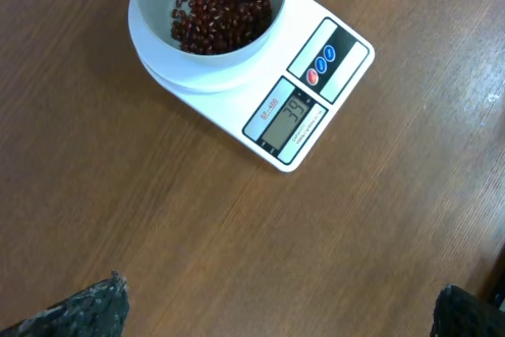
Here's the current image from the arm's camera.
Measured along the approach axis, the fingertips are short of the scale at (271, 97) by 24.7 cm.
The sideways and vertical offset from the gripper's axis to the scale is 1.5 cm left and 0.8 cm up.
Measured sideways from the fingers, the position of the display is 0.7 cm right.
To be level with the display, the gripper must still advance 24.3 cm.
